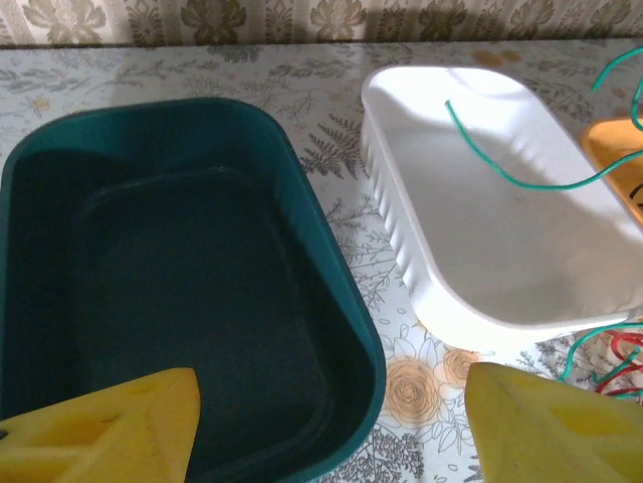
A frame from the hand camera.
Query: If the teal tray at pixel (168,242) were pushed a little toward the left edge of the frame, would it get farther from the centre?
Result: yes
Query: Should the camera pan left to bring the teal tray at pixel (168,242) to the centre of the shot?
Result: yes
Query: In a per-half count of items, which half's total, right or left, does the white tray at pixel (507,266) add to?
Result: right
